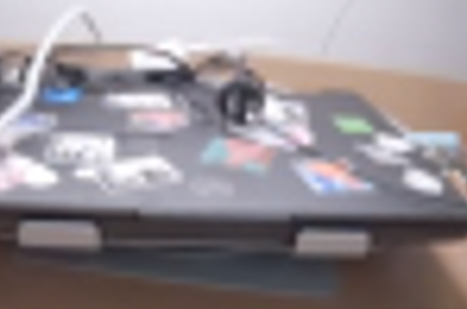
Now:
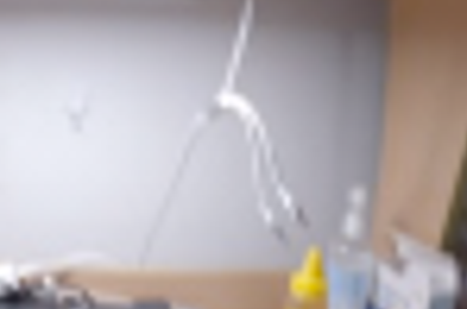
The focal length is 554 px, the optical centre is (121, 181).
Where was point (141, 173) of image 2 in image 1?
out of view
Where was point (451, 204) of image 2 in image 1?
out of view
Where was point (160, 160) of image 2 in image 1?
out of view
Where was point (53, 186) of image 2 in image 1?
out of view
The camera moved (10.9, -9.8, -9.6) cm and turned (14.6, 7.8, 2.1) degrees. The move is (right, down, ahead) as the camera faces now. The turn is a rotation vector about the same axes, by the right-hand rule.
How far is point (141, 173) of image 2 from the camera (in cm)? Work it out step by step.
Same point in image 1: out of view, so can't triangulate
Depth by eye ≈ 83.5 cm
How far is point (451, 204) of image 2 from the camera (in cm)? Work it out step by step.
Same point in image 1: out of view, so can't triangulate
Depth by eye ≈ 52.1 cm
